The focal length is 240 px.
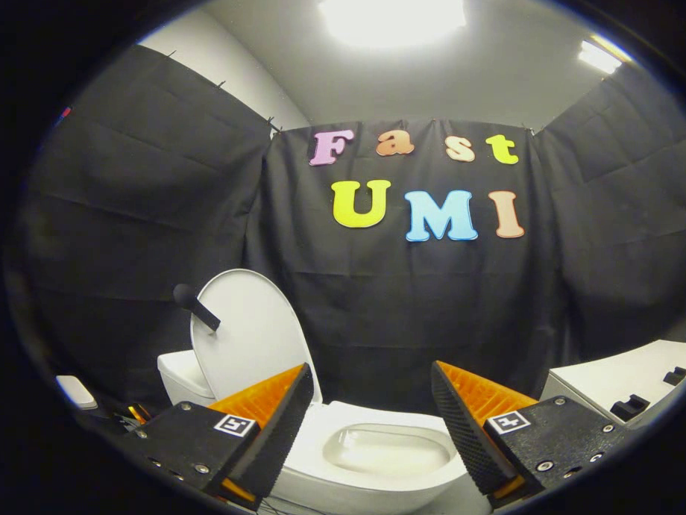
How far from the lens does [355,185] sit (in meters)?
1.26

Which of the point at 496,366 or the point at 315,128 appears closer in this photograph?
the point at 496,366

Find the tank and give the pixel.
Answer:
(184,377)

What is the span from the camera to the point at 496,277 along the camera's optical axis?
3.360 feet

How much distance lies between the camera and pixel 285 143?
4.624 feet

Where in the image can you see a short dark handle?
(197, 308)

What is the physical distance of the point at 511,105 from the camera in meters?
1.50

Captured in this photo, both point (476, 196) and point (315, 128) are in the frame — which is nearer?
point (476, 196)

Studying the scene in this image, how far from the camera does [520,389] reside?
35.08 inches

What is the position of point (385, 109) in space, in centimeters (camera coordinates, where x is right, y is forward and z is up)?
(38.1, 207.8, 177.4)

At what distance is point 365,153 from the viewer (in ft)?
4.25

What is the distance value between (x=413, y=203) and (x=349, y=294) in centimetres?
61.5

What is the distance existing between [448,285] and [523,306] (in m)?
0.44

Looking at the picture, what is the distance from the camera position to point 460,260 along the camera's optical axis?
1082mm

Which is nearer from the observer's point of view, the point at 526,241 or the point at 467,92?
the point at 526,241

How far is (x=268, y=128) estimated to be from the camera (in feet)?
4.72

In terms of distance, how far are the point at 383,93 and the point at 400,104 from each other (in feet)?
0.75

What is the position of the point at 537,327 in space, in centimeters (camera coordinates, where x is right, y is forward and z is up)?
(97.6, 90.6, -40.8)

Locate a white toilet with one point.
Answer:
(362, 469)

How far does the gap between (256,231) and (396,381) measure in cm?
117.8
